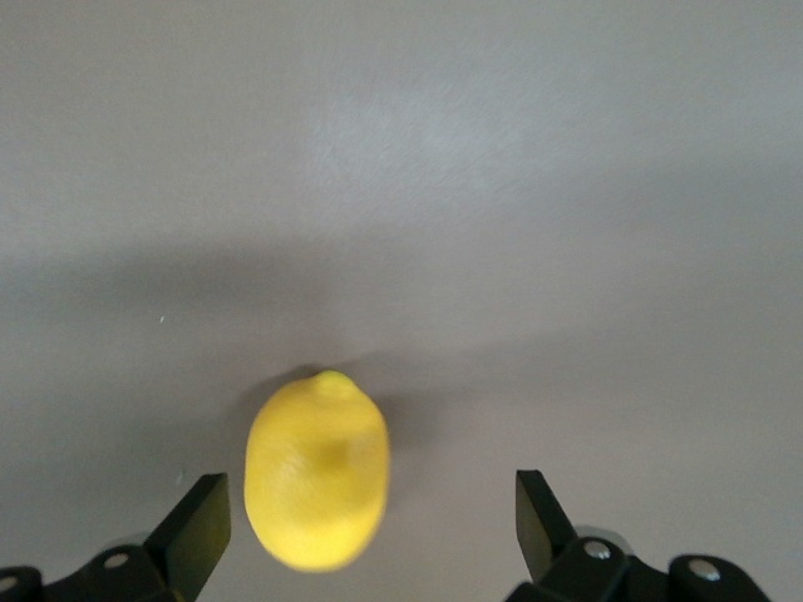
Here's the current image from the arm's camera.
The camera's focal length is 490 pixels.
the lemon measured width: 6.3 cm
